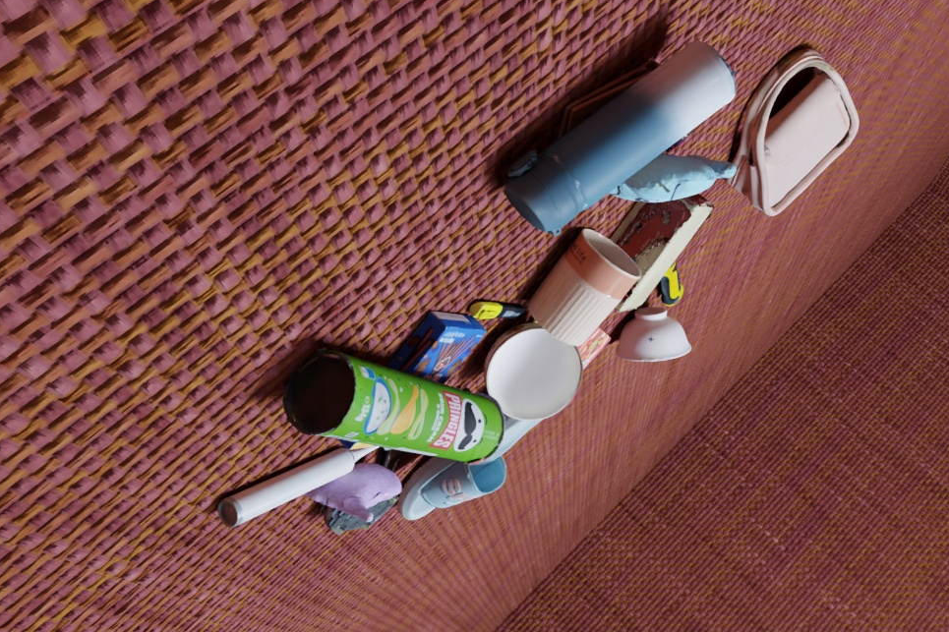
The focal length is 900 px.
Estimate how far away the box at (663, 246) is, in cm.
109.6
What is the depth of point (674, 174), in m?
0.918
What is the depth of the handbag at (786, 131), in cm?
120.0
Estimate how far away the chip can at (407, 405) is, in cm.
80.3
